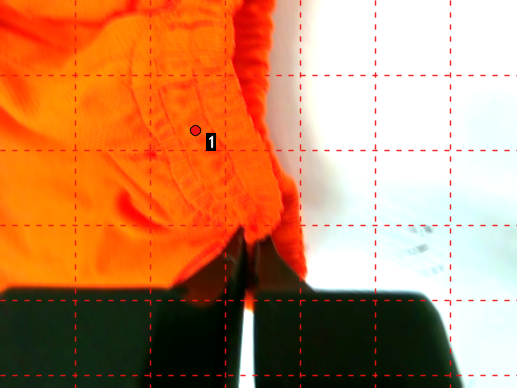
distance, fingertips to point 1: 0.05 meters.
